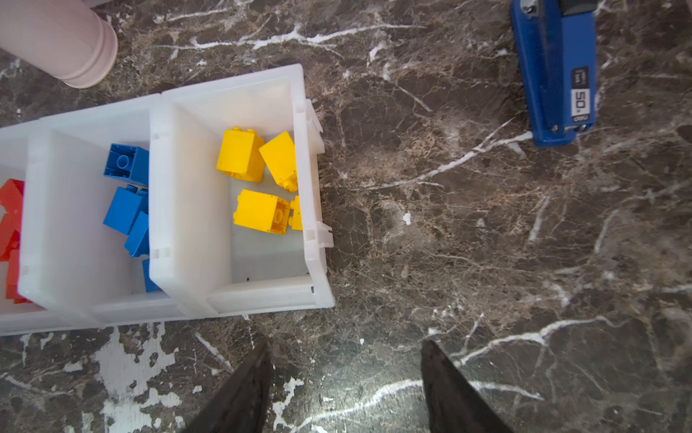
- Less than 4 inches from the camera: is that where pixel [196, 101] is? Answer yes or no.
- No.
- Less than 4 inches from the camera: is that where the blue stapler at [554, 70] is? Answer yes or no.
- No.
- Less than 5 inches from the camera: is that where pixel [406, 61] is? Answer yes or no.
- No.
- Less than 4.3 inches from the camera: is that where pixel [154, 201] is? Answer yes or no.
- No.
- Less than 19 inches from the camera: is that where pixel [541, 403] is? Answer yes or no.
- Yes.
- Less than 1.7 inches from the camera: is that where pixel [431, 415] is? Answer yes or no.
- No.
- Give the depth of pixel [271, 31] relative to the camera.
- About 11.3 inches.
